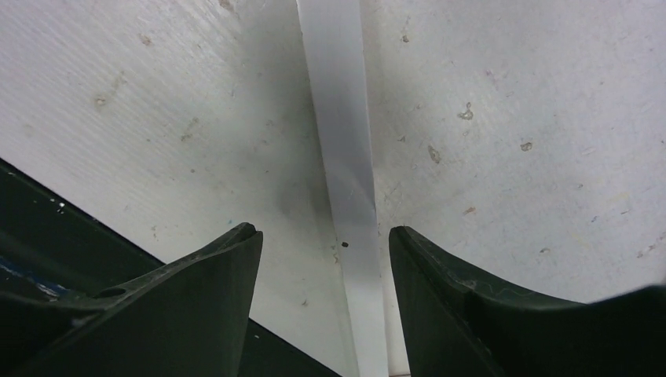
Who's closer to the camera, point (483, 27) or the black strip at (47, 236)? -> Point (483, 27).
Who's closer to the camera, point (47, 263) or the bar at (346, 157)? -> The bar at (346, 157).
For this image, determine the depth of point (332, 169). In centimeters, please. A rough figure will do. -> 16 centimeters.
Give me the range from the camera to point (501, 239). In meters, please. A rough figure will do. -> 0.20 meters.
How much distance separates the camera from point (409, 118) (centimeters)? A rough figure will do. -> 15 centimeters.
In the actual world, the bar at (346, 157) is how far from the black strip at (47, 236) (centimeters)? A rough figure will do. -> 17 centimeters.
